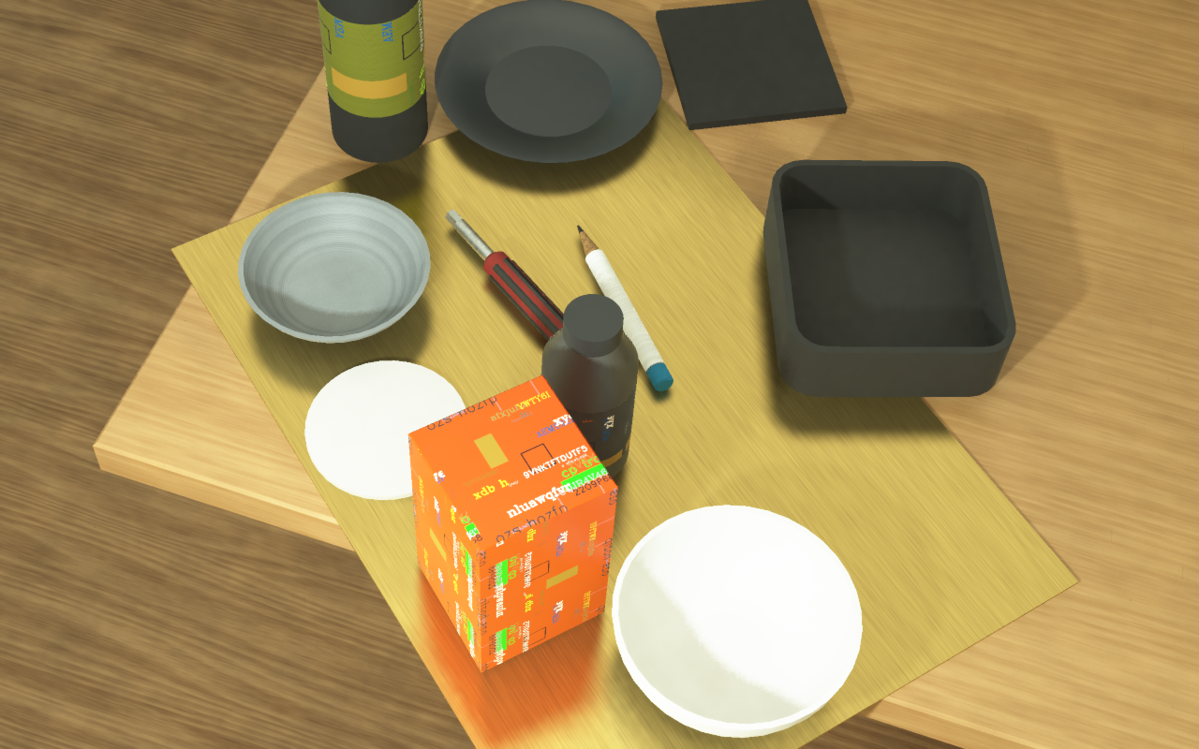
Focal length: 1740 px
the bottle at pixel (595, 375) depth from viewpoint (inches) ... 34.4
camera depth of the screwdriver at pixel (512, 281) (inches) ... 39.5
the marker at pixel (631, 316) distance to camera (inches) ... 39.3
